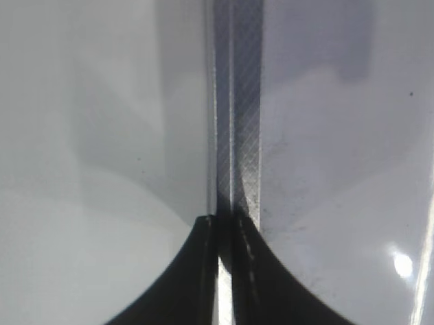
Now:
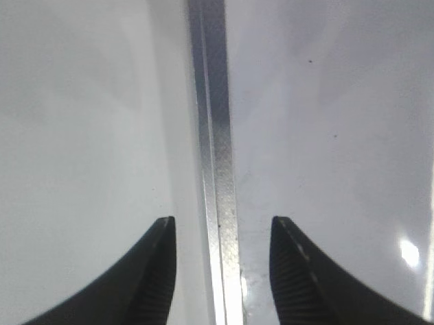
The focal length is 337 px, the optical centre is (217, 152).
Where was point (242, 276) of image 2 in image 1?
hidden
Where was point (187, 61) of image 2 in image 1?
out of view
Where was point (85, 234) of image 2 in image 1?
[38, 217]
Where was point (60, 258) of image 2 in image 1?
[0, 249]
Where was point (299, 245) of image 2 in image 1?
on the gripper
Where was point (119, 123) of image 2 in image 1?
[93, 50]
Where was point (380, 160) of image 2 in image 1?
out of view
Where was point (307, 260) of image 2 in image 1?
on the gripper
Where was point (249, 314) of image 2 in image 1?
out of view
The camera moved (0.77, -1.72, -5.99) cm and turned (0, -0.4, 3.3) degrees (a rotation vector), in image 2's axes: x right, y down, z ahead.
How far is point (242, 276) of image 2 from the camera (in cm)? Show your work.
In image 1: hidden, so can't triangulate
Depth by eye ≈ 21.0 cm
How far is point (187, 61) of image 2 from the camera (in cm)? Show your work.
In image 1: out of view, so can't triangulate
Depth by eye ≈ 17.0 cm
